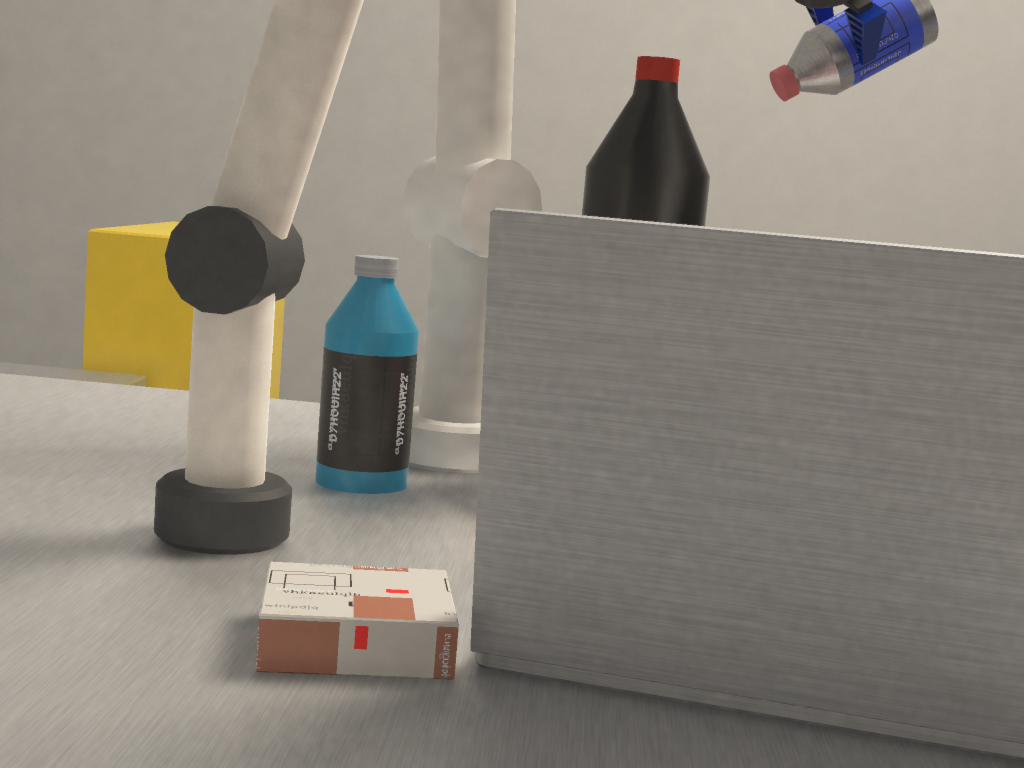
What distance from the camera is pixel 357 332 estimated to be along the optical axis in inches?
37.26

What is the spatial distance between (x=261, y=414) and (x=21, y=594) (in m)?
0.17

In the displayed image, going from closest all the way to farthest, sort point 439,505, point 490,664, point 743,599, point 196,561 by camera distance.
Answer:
point 743,599 → point 490,664 → point 196,561 → point 439,505

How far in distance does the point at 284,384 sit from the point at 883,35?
333.7 centimetres

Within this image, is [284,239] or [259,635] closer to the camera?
[259,635]

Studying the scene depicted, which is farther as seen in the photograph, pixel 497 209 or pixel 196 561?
pixel 196 561

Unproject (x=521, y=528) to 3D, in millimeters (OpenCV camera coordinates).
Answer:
(4, 63, 617)

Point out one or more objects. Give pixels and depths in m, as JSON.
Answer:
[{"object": "laptop", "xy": [756, 474], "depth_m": 0.583}, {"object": "box", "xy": [357, 621], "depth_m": 0.615}]

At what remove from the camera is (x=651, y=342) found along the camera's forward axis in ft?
1.91

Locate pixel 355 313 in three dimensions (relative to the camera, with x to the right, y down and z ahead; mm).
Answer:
(-106, -48, 952)

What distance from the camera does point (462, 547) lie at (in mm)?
846

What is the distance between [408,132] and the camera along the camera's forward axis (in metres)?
4.26

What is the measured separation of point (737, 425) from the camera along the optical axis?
0.58 metres

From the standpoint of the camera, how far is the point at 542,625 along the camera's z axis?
62.6 cm

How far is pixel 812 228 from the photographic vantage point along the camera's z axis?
420.2cm

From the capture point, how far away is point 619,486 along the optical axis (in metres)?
0.60

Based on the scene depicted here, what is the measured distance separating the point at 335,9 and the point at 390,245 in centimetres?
357.8

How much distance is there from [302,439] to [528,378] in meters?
0.56
